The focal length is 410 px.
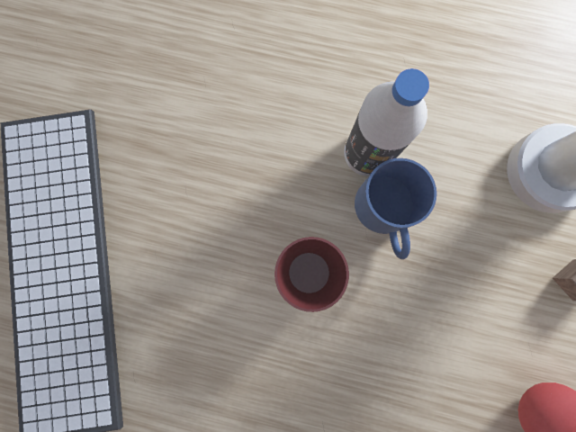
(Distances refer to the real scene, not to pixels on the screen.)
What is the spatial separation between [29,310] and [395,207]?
1.676ft

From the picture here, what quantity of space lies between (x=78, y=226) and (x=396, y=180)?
439mm

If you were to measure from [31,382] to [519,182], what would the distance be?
691 mm

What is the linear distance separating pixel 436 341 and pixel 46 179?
57.3 centimetres

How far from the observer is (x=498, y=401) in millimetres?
528

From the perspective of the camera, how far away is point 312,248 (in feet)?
1.712

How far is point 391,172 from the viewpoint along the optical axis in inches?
21.10

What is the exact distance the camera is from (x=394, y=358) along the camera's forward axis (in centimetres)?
53.7

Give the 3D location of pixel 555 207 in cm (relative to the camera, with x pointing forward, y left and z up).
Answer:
(52.6, -34.7, 1.1)

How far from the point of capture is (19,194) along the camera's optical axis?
0.556 metres

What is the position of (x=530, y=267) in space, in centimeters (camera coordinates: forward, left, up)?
(54.9, -32.9, -7.0)

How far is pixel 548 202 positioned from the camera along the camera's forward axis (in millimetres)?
525

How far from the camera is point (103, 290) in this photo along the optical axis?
21.28 inches

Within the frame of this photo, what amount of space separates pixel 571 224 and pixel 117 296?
0.630 m

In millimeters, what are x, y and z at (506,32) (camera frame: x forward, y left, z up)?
(592, -319, 267)

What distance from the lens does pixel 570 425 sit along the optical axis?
17.87 inches

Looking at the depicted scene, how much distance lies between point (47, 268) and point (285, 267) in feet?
1.053

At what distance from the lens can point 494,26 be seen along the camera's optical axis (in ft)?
1.946
